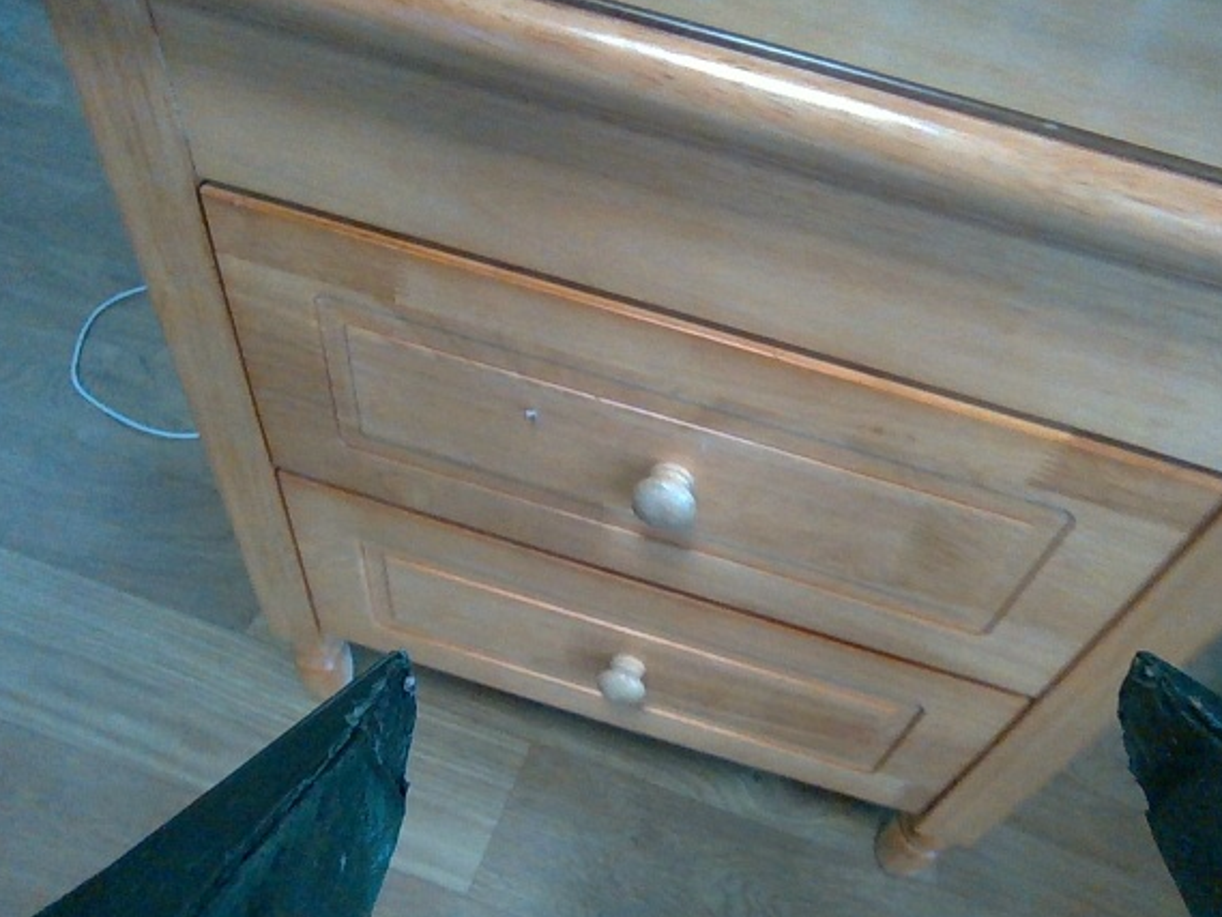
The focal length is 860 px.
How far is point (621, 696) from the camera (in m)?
0.44
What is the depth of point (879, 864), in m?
0.59
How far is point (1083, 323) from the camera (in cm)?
25.4
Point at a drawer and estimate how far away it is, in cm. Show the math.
Pixel: (520, 621)
Edges: (303, 555), (971, 757)
Size in pixels = sqrt((971 - 303)^2 + (757 - 555)^2) = 698 px
True size ≈ 37.0 cm
Distance = focal length * true size / size in pixels = 860 * 37.0 / 698 = 45.6 cm
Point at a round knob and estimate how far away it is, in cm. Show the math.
Pixel: (664, 499)
Edges: (664, 464), (664, 529)
Size in pixels = 529 - 464 = 65 px
True size ≈ 2.5 cm
Distance = focal length * true size / size in pixels = 860 * 2.5 / 65 = 33.1 cm
